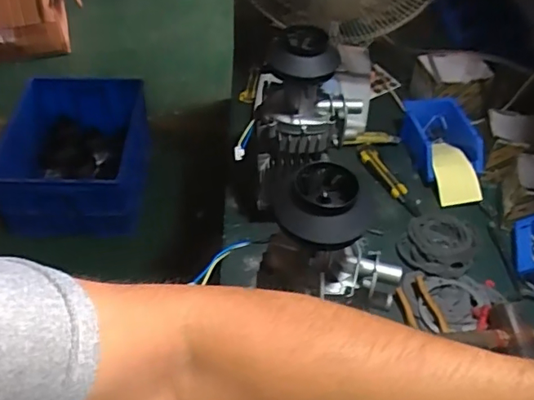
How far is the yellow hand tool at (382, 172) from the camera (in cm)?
103.9
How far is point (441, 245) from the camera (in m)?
0.910
